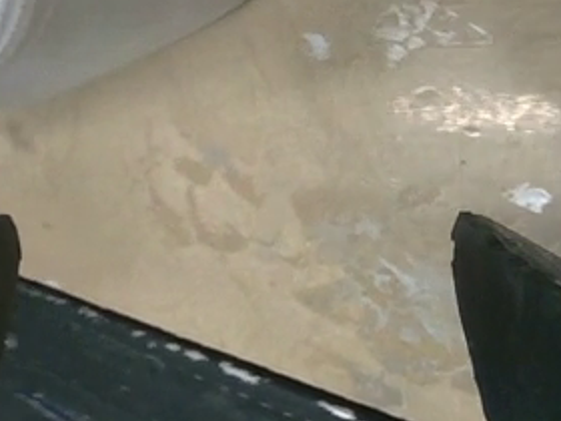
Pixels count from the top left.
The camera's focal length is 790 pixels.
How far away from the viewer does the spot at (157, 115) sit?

27 cm.

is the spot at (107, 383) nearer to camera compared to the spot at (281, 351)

No.

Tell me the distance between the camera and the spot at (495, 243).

13 cm.

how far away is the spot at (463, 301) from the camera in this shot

15 cm.

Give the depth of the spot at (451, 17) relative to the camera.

18 cm.

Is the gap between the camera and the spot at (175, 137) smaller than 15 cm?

No.

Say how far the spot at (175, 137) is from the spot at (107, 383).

13 cm.

